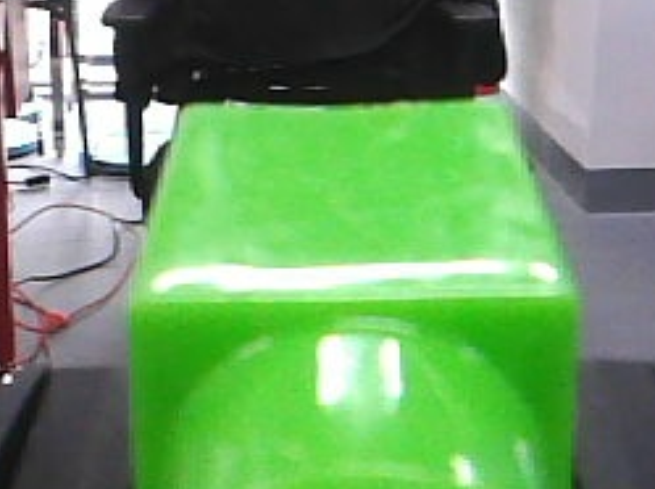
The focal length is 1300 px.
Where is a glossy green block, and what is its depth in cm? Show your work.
Pixel: (353, 306)
Opposite edges: (135, 441), (572, 432)
Apparent size = √((572 − 135)² + (441 − 432)²) = 437 px
Real size ≈ 3.0 cm
Depth = focal length × real size / apparent size = 1300 × 3.0 / 437 = 8.9 cm
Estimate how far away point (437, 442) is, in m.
0.08
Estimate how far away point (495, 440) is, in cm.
8.3
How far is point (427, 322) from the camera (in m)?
0.09
